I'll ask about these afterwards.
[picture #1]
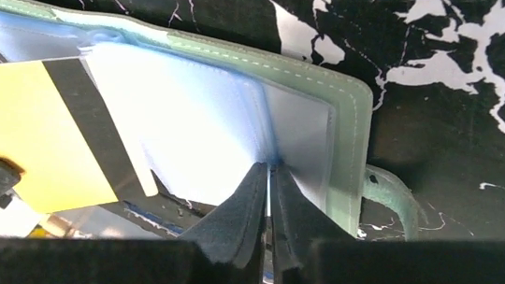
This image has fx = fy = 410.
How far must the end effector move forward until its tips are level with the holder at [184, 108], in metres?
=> 0.006
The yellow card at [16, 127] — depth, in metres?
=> 0.141
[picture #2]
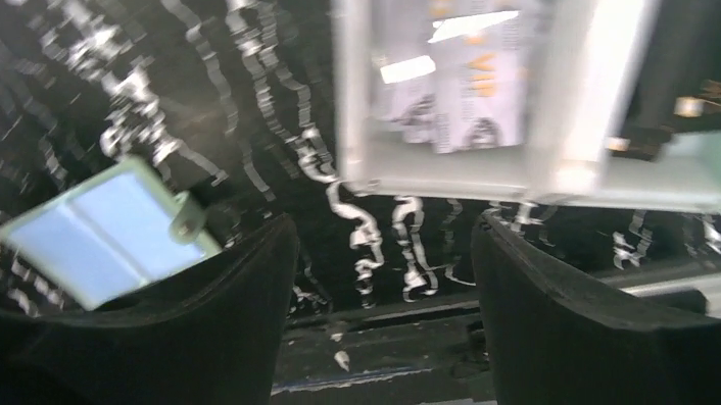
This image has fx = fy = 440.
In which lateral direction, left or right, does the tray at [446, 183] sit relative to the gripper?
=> right
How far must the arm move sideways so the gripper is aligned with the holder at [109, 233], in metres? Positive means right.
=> -0.224
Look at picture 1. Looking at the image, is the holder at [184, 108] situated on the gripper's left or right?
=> left
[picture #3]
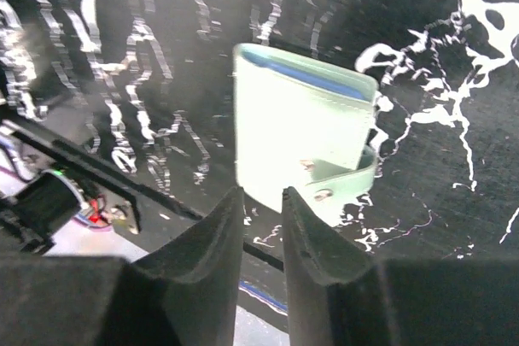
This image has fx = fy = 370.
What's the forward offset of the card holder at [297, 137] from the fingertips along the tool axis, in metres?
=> 0.058
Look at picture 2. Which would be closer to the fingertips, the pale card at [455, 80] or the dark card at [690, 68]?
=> pale card
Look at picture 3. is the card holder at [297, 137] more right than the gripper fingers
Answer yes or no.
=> yes
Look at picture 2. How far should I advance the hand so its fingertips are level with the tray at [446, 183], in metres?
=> 0.085
